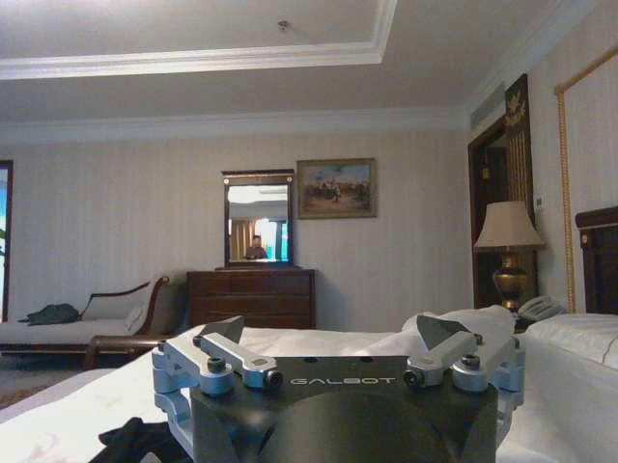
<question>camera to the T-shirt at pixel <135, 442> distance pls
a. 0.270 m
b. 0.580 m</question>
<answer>b</answer>
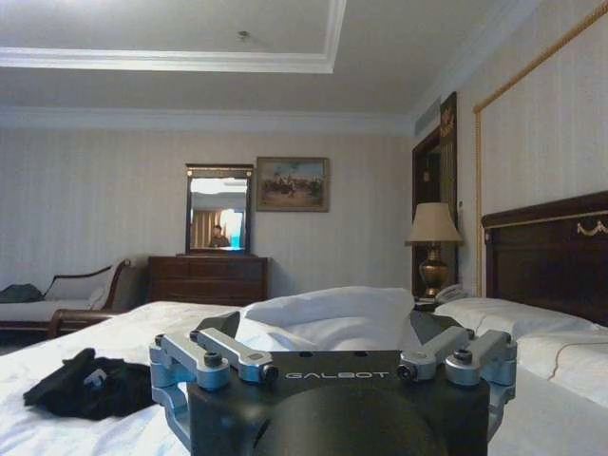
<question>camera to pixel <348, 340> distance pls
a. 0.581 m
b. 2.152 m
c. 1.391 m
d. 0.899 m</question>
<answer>d</answer>
